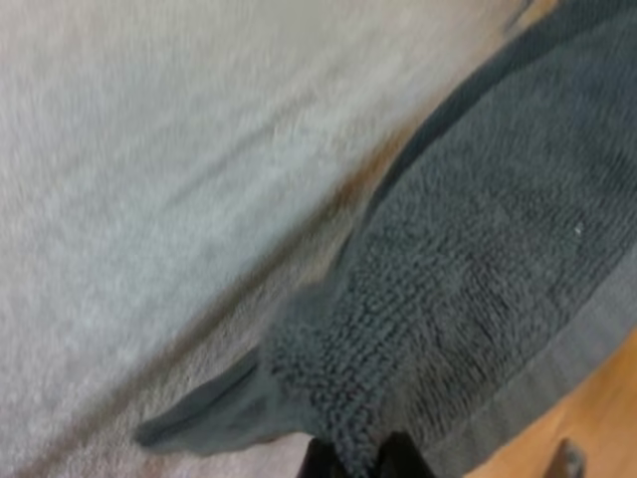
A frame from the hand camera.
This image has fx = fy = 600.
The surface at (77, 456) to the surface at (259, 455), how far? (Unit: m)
0.096 m
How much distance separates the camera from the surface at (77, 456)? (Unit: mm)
313 mm
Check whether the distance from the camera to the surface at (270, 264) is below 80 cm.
Yes
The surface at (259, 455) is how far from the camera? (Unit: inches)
13.7 in
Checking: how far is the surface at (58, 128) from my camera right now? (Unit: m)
0.343 m
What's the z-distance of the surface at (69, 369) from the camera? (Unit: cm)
32.4 cm
